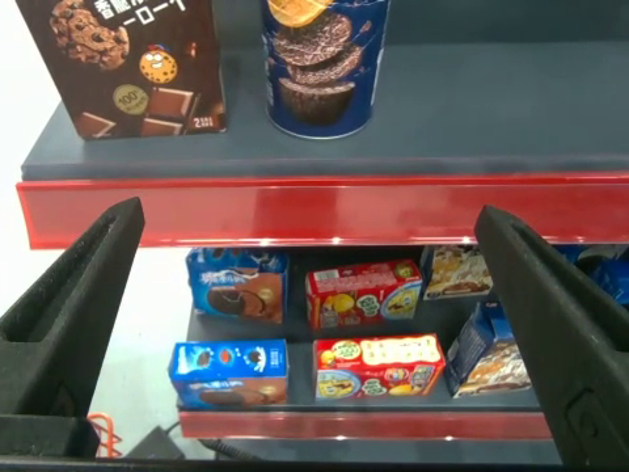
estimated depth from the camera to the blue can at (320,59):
0.211 m
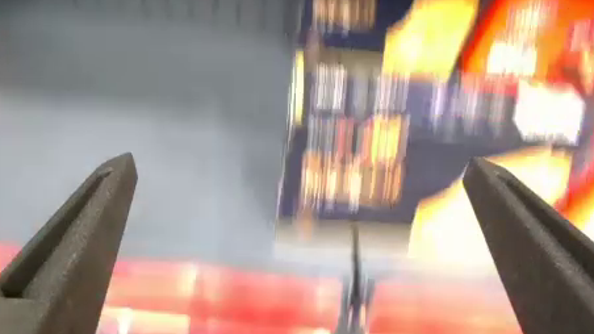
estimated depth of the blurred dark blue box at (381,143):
0.253 m
